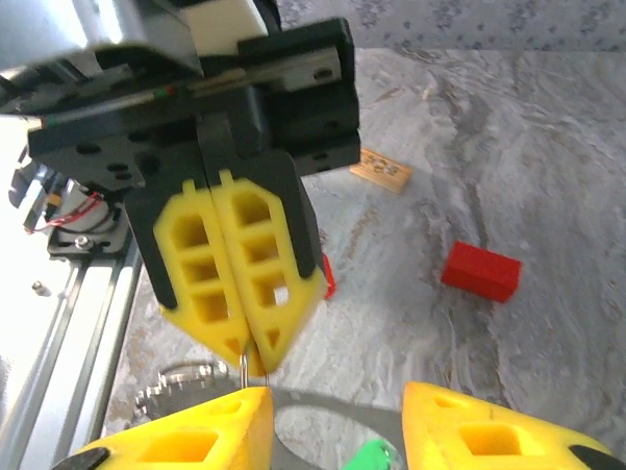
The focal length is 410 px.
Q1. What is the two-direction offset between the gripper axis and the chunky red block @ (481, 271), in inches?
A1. 4.9in to the right, 3.6in down.

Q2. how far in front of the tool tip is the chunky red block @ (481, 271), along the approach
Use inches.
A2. 9.2in.

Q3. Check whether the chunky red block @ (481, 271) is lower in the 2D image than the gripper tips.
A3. No.

